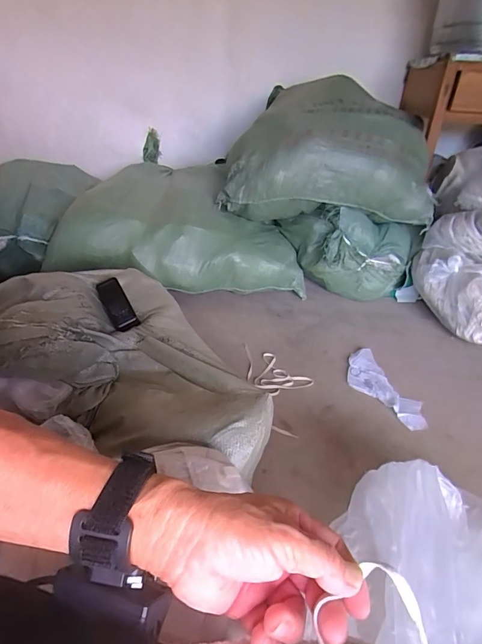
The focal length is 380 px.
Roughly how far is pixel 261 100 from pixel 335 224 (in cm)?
104.9

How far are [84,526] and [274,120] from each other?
4.829ft

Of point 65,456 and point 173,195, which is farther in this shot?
point 173,195

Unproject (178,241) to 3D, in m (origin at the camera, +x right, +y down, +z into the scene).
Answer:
(-0.212, -0.273, 1.281)

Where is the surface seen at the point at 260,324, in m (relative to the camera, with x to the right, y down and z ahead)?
(0.067, 0.007, 1.293)

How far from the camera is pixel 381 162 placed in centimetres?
122.9

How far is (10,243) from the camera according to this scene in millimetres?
1353

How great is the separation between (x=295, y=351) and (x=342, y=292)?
0.425m

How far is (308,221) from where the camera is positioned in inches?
55.96

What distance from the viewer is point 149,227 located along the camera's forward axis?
129.2 centimetres

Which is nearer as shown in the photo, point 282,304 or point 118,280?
point 118,280

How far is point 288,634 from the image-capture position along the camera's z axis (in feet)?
0.705

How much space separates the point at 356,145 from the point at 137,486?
50.49 inches

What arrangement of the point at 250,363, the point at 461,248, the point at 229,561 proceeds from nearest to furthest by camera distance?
the point at 229,561, the point at 250,363, the point at 461,248

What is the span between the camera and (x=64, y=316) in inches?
29.81

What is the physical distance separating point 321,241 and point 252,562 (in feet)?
4.103

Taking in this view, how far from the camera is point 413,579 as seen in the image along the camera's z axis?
0.446 m

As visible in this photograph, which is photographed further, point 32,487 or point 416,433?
point 416,433

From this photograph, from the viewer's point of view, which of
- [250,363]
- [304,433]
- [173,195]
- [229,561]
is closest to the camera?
[229,561]

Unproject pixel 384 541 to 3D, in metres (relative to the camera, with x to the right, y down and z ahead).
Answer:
(0.228, 0.348, 0.603)

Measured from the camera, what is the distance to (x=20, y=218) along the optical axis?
1403 millimetres

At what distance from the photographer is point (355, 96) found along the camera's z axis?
135.9 cm

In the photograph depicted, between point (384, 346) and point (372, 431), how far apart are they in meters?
0.422
